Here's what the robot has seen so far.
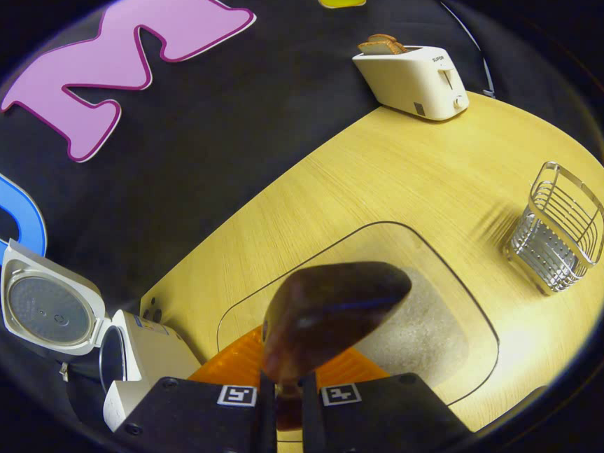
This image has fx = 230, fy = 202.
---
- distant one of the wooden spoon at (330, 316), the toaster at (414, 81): toaster
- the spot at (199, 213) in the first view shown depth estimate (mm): 447
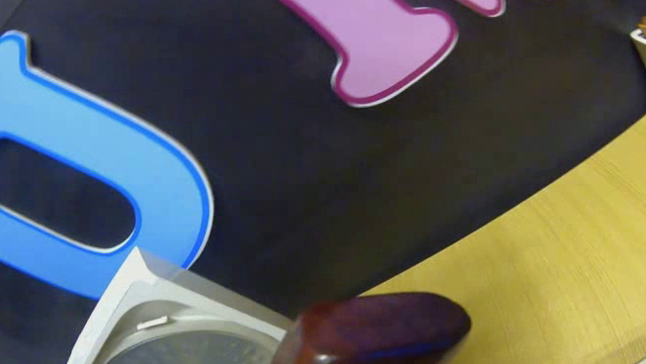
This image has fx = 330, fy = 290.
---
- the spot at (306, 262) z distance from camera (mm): 374
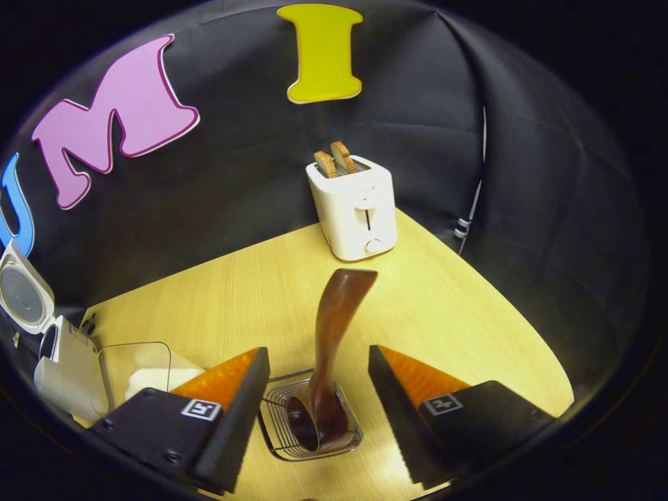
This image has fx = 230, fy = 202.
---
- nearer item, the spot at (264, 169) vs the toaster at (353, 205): toaster at (353, 205)
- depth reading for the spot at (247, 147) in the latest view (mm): 354
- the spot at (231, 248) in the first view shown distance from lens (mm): 460
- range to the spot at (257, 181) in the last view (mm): 421
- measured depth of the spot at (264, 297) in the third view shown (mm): 380
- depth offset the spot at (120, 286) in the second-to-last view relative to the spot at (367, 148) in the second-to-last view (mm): -118
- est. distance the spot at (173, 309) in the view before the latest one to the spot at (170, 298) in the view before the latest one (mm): 19
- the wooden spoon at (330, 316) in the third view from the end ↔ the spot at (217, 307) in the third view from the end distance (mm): 394
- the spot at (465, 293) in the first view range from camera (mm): 191
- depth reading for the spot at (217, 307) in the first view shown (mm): 383
